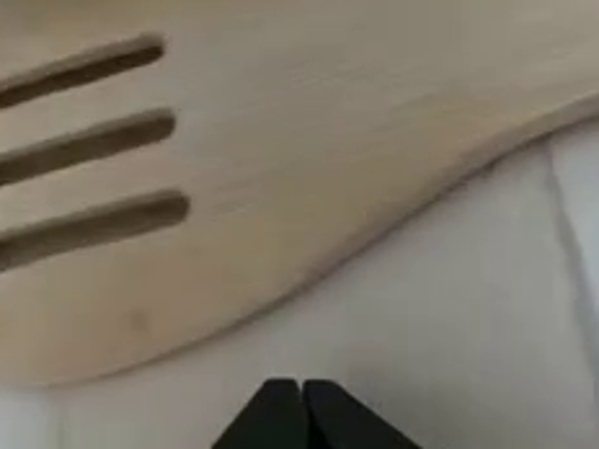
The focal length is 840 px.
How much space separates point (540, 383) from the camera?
10.6 centimetres

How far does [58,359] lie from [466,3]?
0.244 ft

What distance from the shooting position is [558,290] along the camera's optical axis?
0.108 meters

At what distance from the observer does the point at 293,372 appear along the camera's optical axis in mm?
110

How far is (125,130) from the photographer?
12.1 cm

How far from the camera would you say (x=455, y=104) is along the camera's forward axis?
0.114 m

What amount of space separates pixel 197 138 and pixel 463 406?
0.050 meters

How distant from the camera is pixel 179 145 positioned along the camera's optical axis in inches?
4.61

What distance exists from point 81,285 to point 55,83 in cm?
3.2

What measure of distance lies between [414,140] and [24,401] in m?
0.066

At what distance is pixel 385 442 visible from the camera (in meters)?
0.084

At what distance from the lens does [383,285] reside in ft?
0.368

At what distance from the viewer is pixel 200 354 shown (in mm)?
112

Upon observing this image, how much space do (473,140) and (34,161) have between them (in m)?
0.062

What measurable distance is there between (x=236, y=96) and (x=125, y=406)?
1.80 inches

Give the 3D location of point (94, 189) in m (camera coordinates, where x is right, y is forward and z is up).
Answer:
(-0.029, 0.118, 0.005)

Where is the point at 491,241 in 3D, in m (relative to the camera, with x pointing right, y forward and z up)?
(0.024, 0.111, -0.002)

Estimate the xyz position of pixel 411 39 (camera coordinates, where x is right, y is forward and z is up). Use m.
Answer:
(0.015, 0.118, 0.025)
